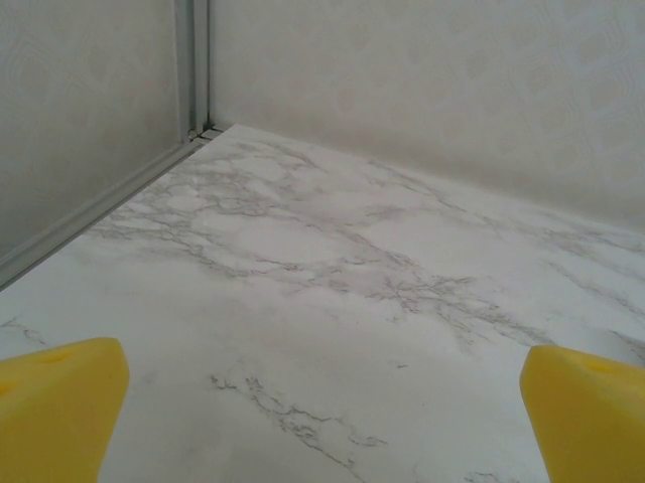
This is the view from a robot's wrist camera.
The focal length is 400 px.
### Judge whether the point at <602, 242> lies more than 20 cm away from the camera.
Yes

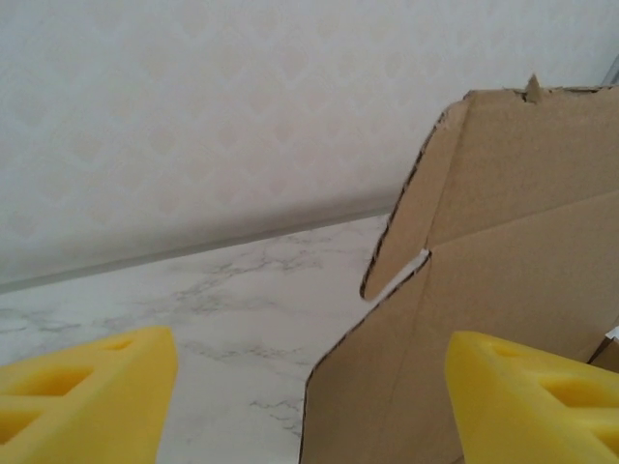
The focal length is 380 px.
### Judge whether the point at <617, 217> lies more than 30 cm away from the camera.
No

